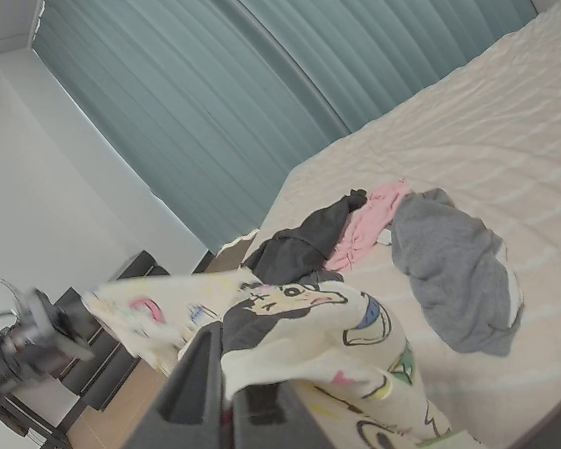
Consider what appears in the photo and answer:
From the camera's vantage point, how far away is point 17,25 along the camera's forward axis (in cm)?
105.0

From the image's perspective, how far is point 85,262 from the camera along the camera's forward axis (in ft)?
5.88

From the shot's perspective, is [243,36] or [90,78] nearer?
[243,36]

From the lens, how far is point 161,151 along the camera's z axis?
187.5cm

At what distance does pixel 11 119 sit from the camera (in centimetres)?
142.8

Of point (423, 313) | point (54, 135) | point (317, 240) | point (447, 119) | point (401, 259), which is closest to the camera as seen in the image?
point (423, 313)

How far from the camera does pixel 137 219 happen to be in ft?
6.46

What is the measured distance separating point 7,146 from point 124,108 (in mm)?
1226

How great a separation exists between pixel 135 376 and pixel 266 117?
2.00m

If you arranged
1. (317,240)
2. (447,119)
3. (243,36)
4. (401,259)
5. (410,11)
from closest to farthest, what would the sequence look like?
(401,259)
(317,240)
(447,119)
(410,11)
(243,36)

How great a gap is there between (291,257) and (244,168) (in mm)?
1385

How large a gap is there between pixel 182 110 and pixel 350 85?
1131mm

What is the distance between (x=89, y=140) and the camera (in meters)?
1.76

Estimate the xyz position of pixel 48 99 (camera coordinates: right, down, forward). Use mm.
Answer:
(-2012, -1076, 1494)

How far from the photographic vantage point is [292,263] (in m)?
0.54

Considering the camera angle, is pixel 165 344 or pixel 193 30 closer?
pixel 165 344

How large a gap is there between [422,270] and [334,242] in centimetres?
23.8

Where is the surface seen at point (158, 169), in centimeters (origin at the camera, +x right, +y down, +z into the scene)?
(-103.7, -45.7, 199.4)

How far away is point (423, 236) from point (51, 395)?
2321mm

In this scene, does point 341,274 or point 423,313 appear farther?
point 341,274

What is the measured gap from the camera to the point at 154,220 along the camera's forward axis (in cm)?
210.6

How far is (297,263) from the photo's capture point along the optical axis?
1.762ft

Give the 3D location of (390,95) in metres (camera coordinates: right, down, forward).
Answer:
(0.626, -0.671, 1.282)
